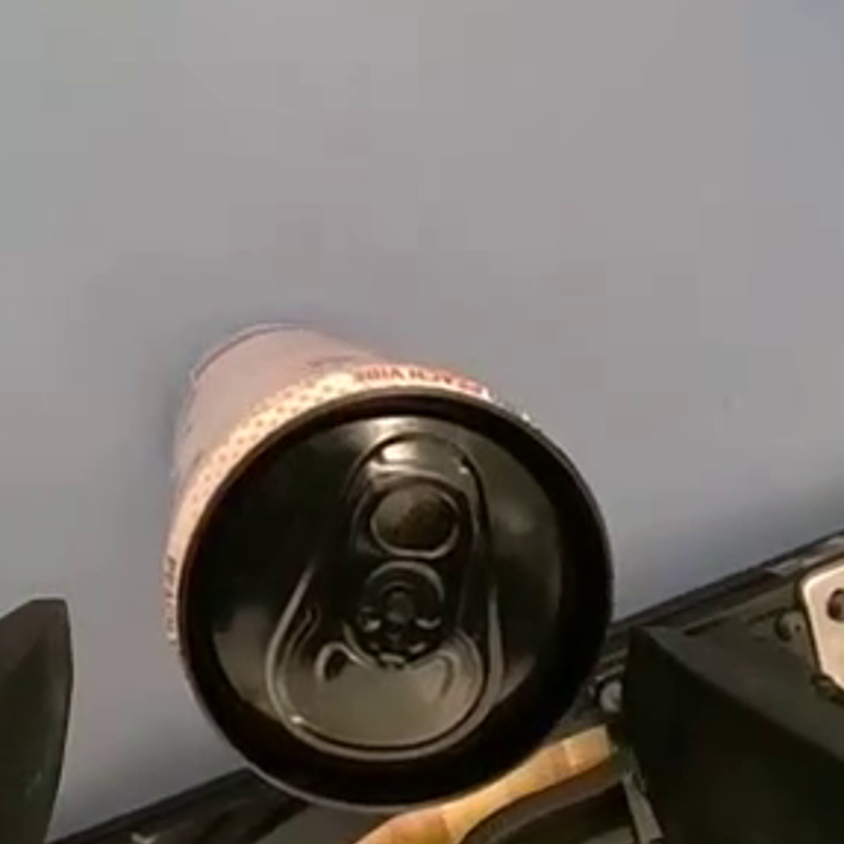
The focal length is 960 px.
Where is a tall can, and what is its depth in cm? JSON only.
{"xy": [383, 545], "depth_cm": 11.3}
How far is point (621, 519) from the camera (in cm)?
27.3
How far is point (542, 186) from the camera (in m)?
0.25
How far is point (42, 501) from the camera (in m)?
0.25
